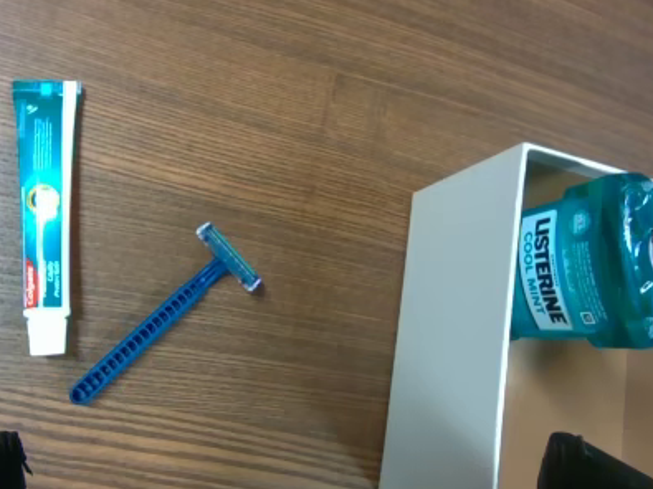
The approach depth from the fingertips to the teal toothpaste tube seen at 43,96 is about 21.8 cm.
Along the gripper's pointing direction, the blue razor seen at 227,265 lies ahead of the fingertips by 19.2 cm.
For the TCP to aim directly at the teal toothpaste tube seen at 43,96, the required in-plane correction is 12.6 cm to the left and 3.1 cm up.
Along the camera's viewing axis, the bottle seen at 617,253 is 21.8 cm out.
The lateral offset of the blue razor seen at 227,265 from the gripper fingertips is 3.1 cm to the left.
Relative to the jaws, the side-to-side position of the bottle seen at 617,253 is 13.7 cm to the right.
